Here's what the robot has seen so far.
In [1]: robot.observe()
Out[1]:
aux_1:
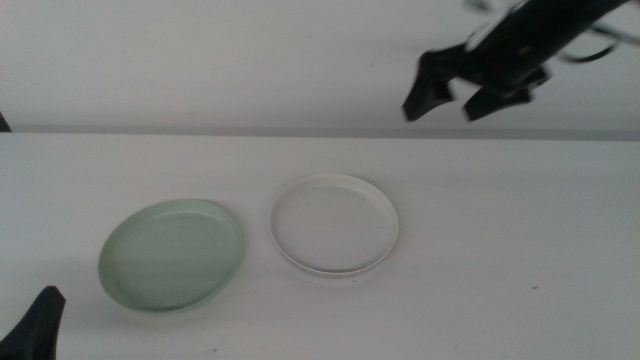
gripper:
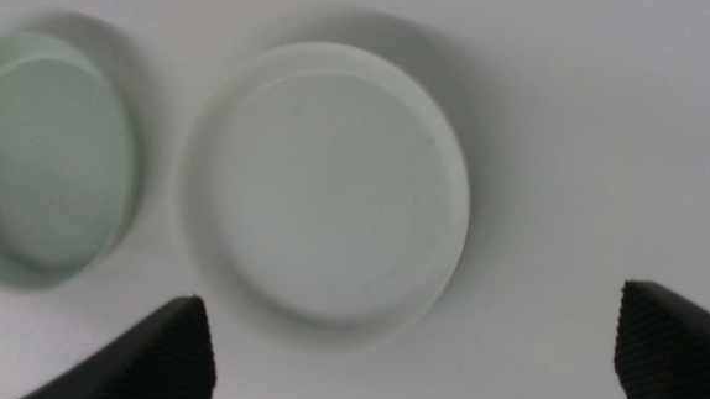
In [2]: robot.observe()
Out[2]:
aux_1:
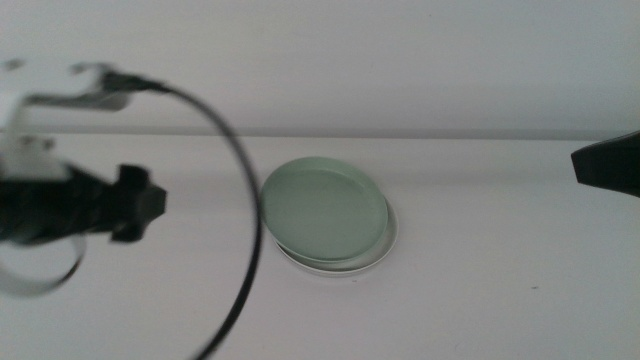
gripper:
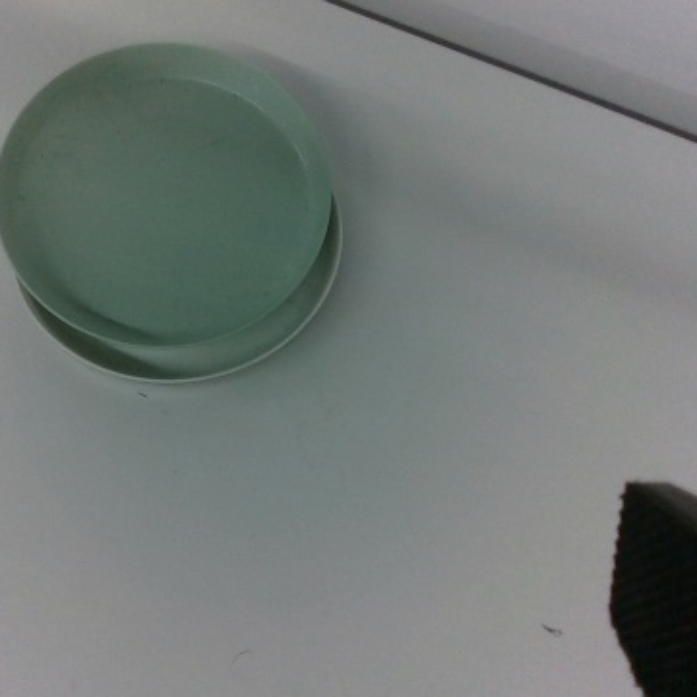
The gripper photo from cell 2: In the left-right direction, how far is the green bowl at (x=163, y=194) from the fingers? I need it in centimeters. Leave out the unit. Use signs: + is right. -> -6.6
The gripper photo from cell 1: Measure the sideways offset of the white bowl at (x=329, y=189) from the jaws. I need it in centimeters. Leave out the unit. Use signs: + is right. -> -4.6
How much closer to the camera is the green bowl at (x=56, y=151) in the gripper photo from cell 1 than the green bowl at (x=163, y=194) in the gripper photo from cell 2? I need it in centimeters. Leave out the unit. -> 11.7
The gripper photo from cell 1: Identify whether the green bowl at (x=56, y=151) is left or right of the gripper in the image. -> left
